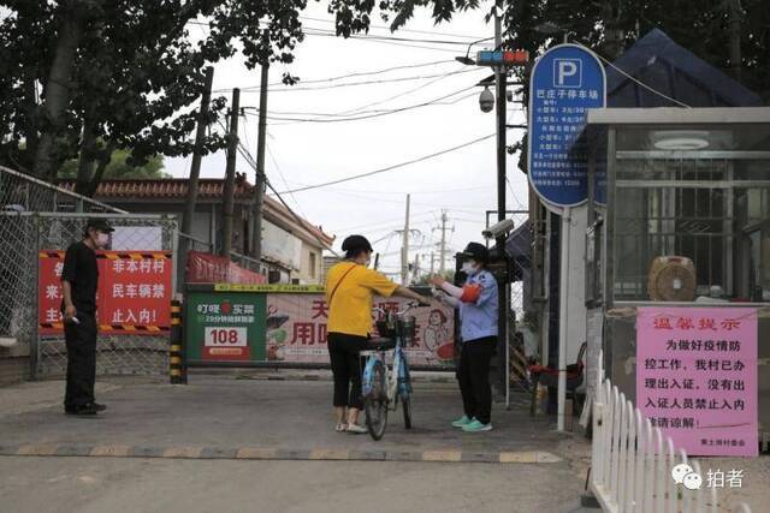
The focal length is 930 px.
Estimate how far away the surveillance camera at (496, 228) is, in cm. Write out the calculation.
Edges: (483, 237), (514, 222)
Real size ≈ 38.3 cm
Size in pixels = √((514 - 483)² + (237 - 222)²) = 34 px
Distance = focal length · real size / size in pixels = 930 · 38.3 / 34 = 1047.6 cm
